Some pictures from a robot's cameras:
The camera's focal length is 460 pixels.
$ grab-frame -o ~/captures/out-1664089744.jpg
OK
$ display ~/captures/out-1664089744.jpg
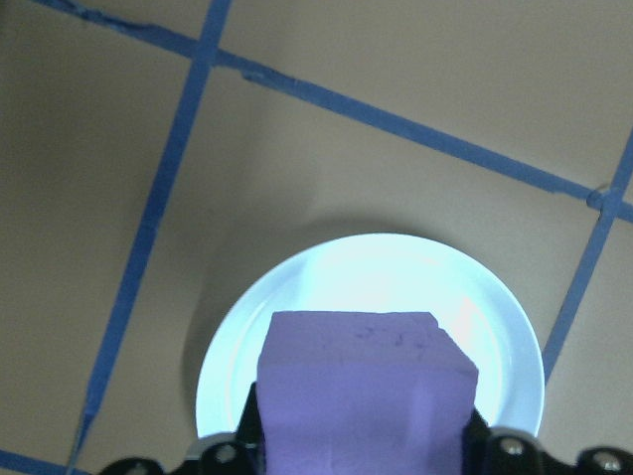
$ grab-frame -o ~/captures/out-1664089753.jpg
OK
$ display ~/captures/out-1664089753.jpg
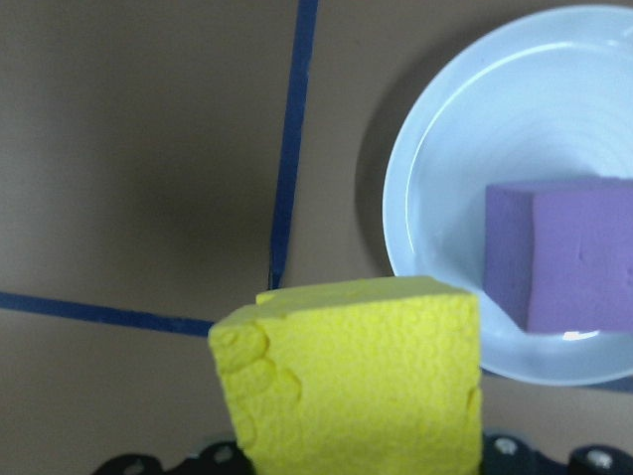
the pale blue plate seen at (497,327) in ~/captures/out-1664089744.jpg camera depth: 26 cm
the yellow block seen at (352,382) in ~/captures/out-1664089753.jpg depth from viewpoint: 11 cm
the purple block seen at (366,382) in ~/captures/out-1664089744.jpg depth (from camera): 12 cm
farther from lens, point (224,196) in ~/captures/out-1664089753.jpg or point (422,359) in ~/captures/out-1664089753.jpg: Point (224,196) in ~/captures/out-1664089753.jpg
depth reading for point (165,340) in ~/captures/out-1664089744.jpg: 25 cm
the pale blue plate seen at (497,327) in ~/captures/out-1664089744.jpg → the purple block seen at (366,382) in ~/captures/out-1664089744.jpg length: 17 cm
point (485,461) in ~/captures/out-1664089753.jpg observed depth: 11 cm
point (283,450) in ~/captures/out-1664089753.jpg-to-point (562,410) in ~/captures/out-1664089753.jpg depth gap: 14 cm
